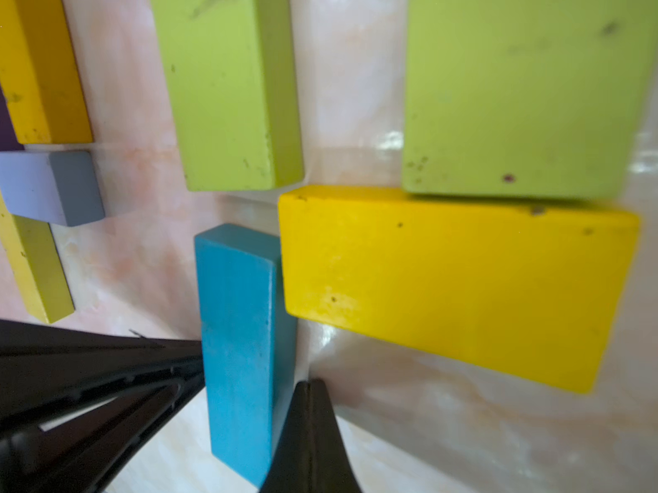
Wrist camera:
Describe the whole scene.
Several painted rectangular blocks in colours such as yellow, green, blue and grey lie on a shiny, pale pinkish surface. Black gripper fingers reach in from the lower left and bottom, on either side of one of the blocks. Some of the blocks have small dark marks or chips on them.
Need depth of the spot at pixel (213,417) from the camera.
100 mm
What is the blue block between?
The black gripper fingers
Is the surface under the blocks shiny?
Yes, it reflects light.
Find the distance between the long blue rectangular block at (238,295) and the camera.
79 mm
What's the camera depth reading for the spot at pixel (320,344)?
93 mm
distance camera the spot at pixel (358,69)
65 mm
